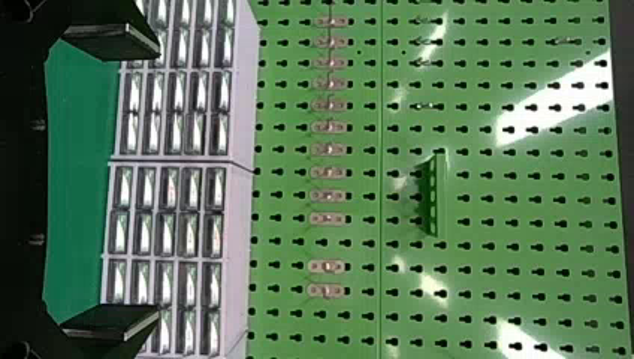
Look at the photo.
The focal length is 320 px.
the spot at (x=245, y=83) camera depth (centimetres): 63.8
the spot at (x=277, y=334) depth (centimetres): 67.2
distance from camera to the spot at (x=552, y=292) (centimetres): 65.2
